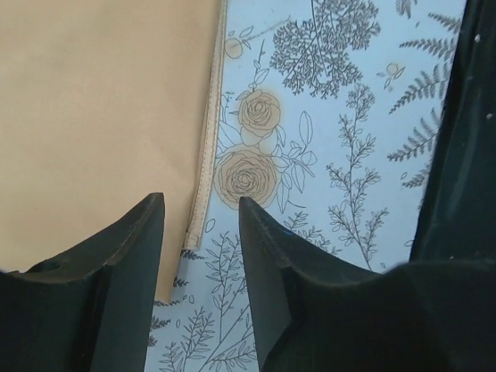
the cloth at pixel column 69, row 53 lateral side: left
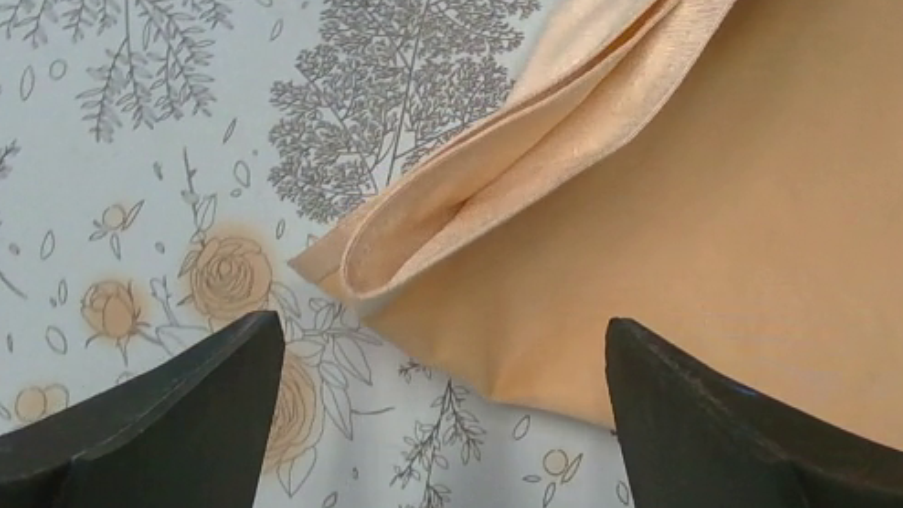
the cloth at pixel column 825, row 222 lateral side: right
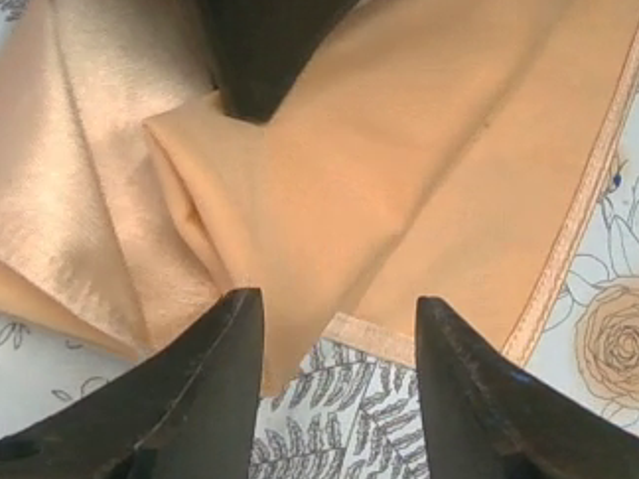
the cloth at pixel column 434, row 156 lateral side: right
